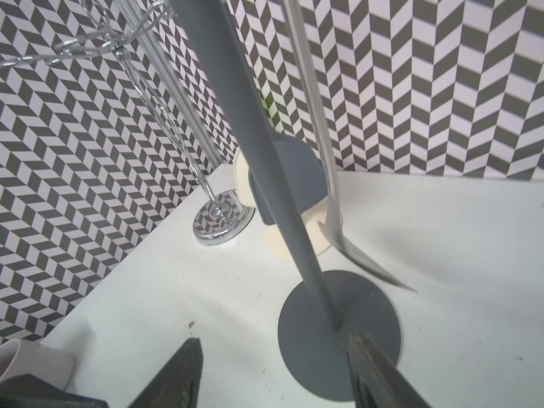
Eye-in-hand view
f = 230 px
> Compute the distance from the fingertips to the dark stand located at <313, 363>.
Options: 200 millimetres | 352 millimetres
200 millimetres
